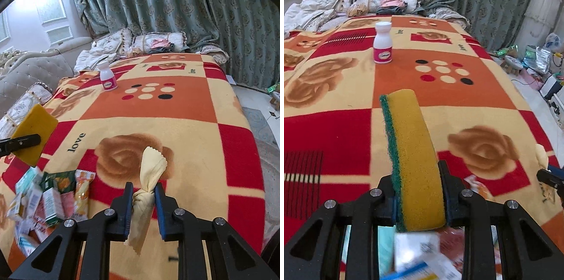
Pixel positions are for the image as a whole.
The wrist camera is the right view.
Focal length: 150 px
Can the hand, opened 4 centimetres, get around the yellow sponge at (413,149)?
Yes
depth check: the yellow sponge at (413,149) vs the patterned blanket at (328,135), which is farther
The patterned blanket
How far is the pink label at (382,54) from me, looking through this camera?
33.9 centimetres
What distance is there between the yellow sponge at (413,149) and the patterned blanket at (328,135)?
19.1 centimetres
